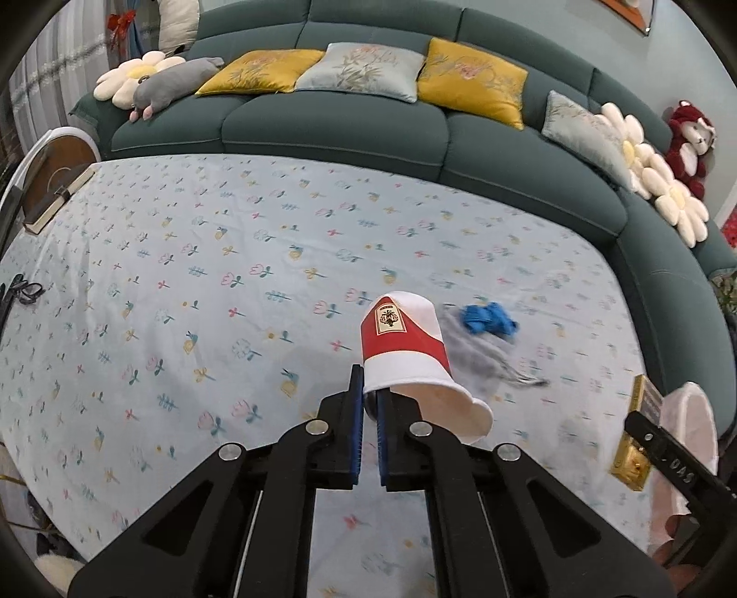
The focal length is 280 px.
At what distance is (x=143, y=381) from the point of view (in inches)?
6.89

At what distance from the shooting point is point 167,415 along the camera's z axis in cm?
16.5

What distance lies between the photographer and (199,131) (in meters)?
0.69

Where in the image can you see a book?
(55, 202)

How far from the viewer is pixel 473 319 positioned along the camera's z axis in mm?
230

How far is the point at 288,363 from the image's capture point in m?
0.21

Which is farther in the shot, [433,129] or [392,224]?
[433,129]

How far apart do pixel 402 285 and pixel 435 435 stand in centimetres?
20.1

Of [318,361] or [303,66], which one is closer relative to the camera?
[318,361]

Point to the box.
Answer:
(633, 464)

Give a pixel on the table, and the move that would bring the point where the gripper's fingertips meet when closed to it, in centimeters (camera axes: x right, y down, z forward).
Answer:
[184, 275], offset (-18.8, -5.8, 11.2)

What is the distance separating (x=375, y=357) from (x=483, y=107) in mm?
1004

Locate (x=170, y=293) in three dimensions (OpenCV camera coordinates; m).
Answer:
(-0.195, -0.005, 0.229)

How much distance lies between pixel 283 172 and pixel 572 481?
1.638 ft

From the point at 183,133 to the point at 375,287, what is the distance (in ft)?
3.11

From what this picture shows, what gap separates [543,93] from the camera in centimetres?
81.8

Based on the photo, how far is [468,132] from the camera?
704 millimetres

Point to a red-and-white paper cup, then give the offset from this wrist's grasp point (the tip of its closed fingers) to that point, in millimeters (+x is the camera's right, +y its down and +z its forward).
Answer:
[406,345], offset (17, -14, -5)

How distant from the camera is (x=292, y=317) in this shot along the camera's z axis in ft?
0.76

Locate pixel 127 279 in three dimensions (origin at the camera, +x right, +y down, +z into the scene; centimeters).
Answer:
(-26.9, -2.1, 22.9)

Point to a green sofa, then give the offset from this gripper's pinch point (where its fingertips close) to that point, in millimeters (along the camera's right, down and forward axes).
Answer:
(346, 123), offset (-64, -519, 545)
